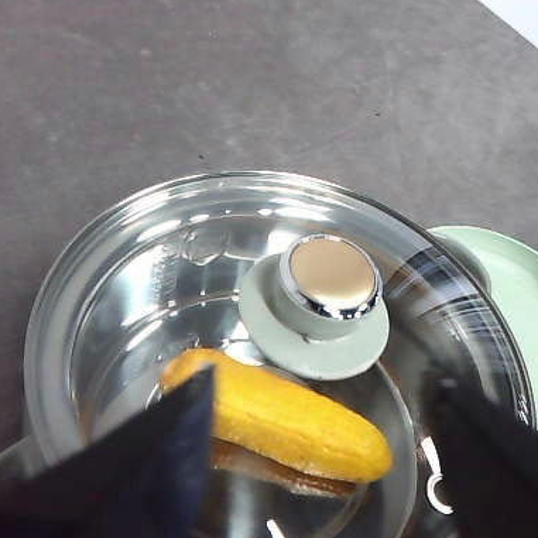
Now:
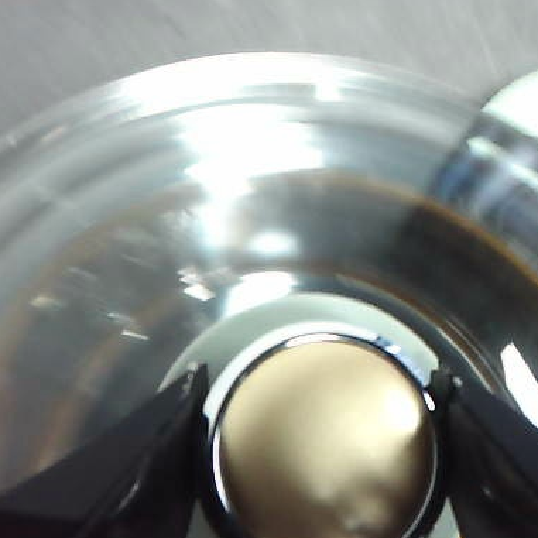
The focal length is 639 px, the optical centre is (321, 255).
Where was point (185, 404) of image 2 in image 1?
on the gripper
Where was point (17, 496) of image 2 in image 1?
on the gripper
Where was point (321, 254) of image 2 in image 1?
hidden
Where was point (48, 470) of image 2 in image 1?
on the gripper
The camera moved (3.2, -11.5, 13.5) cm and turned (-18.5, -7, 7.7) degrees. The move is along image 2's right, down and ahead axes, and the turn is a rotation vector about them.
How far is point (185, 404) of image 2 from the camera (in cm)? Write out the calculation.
Match in image 1: it moves with the camera, so can't triangulate
Estimated depth ≈ 11.3 cm
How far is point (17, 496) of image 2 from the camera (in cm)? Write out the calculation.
Match in image 1: it moves with the camera, so can't triangulate
Estimated depth ≈ 8.2 cm
